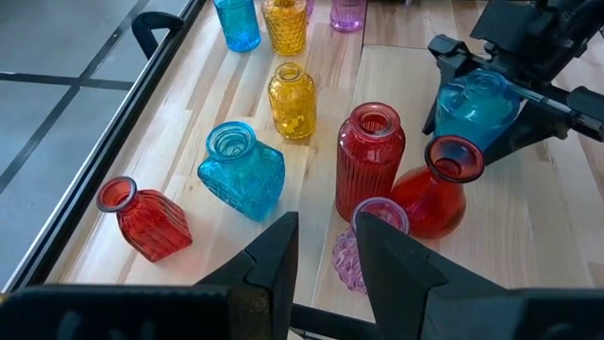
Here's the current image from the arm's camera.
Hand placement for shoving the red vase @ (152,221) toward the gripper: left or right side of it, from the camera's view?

left

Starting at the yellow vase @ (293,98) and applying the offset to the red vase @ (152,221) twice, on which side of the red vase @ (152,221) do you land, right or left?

left

